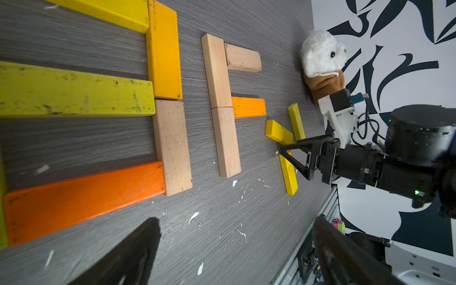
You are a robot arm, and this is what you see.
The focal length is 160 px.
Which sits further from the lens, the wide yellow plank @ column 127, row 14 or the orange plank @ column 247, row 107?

orange plank

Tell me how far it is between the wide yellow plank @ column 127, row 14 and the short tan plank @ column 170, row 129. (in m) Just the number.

0.100

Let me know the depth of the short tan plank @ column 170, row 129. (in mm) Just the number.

160

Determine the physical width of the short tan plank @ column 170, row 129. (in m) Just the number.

0.031

